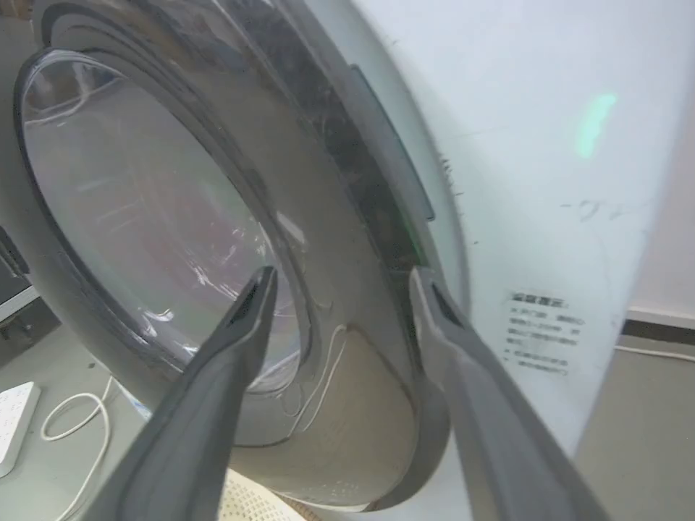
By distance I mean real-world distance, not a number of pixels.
**Question:** How far from the point at x=271, y=457 is the point at x=223, y=69? Round it.
**Answer:** Close to 27 cm.

**Question:** How far from the point at x=266, y=202 is the point at x=6, y=204? Round it.
**Answer:** Close to 37 cm.

**Question:** How far from the point at x=338, y=445 is the point at x=106, y=448? Round it.
**Answer:** Close to 72 cm.

**Question:** Judging by depth only, is the point at x=6, y=204 nearer to the viewer than the point at x=223, y=69? (yes/no)
**Answer:** no

**Question:** Depth to the point at x=540, y=83, please. Round it.
**Answer:** The camera is 11 cm from the point at x=540, y=83.

**Question:** Can you tell how far the point at x=271, y=457 is from the camera? Round it.
**Answer:** Depth: 27 cm.

**Question:** the depth at the point at x=338, y=445? Round it.
**Answer:** Looks like 21 cm.

